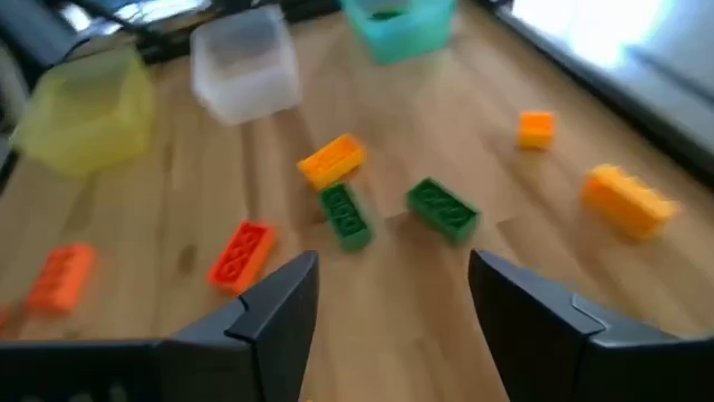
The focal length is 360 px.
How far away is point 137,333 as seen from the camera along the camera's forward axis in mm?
312

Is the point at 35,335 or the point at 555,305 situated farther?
the point at 35,335

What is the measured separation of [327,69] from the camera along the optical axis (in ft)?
1.748

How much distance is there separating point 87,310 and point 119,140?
0.217 m

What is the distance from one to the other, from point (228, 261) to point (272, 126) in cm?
20.6

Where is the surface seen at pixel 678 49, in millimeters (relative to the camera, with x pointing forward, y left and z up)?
(436, -384, 186)

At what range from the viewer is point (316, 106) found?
18.89 inches

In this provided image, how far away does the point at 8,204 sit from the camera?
0.445 meters

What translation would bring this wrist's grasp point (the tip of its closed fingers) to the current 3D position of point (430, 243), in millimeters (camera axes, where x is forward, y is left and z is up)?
(217, -50, -19)

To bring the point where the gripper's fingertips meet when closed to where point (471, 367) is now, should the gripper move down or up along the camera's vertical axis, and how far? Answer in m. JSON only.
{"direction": "down", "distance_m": 0.100}

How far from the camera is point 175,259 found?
0.355 m

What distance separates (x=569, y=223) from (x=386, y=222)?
0.534ft

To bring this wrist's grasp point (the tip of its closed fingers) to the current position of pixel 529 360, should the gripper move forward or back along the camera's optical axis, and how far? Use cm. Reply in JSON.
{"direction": "back", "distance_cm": 3.5}

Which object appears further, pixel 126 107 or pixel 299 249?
pixel 126 107

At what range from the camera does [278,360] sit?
7.1cm

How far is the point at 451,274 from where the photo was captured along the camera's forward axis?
0.305 metres

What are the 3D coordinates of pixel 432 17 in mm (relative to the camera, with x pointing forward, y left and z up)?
(481, -92, 248)

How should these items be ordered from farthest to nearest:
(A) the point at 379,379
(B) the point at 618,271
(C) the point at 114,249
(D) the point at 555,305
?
(C) the point at 114,249
(B) the point at 618,271
(A) the point at 379,379
(D) the point at 555,305

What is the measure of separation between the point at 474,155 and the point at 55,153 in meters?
0.490

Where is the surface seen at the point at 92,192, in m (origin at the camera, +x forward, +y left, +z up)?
(0.437, 0.331, 0.012)

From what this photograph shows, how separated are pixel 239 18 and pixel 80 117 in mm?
275

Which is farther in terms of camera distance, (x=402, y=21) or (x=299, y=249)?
(x=402, y=21)

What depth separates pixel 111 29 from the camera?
706 millimetres

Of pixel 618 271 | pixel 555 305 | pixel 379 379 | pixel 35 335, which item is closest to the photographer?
pixel 555 305

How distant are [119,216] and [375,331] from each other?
12.64 inches

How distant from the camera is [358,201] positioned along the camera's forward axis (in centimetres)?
36.8

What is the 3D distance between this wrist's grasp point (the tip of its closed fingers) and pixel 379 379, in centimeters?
18.9
